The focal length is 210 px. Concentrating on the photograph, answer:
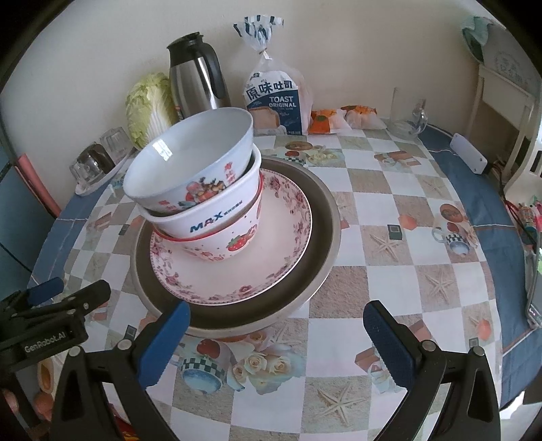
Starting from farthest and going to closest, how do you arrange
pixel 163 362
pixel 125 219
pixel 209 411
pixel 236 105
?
pixel 236 105 > pixel 125 219 > pixel 209 411 > pixel 163 362

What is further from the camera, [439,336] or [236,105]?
[236,105]

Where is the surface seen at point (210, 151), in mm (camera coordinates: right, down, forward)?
(-56, -77, 166)

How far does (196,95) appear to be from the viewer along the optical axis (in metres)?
0.33

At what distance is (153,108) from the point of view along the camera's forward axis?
34.6cm

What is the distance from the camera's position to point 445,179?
0.29 m

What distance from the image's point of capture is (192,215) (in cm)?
12.8

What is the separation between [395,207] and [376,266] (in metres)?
0.11

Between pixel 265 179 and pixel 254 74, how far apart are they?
9.82 inches

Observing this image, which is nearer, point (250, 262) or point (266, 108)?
point (250, 262)

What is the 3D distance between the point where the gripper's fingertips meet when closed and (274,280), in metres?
0.04

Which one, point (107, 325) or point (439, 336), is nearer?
point (439, 336)

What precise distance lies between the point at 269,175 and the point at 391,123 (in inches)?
14.89

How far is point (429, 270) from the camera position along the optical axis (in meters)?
0.21

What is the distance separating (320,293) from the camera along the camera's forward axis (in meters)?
0.21

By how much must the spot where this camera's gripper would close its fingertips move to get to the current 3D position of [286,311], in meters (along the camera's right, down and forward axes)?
(0.008, 0.018, 0.020)

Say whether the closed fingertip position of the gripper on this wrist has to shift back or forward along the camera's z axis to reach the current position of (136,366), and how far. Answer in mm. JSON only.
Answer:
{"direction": "back", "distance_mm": 77}

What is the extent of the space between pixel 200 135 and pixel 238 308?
0.16m

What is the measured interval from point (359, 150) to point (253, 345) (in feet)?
1.23

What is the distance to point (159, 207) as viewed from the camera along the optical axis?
11.9cm

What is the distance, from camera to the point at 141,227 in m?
0.22

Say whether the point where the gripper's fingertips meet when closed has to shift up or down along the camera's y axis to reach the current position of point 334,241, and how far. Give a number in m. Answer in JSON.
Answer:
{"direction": "up", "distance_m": 0.034}

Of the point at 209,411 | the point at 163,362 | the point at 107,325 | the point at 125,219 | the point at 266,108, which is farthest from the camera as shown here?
the point at 266,108

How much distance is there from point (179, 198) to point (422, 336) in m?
0.26

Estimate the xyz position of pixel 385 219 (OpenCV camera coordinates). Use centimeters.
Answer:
(15.4, -2.8, 25.9)

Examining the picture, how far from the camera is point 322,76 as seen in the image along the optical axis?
39.5 cm

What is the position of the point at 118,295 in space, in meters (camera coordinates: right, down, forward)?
(-0.232, 0.083, 0.236)
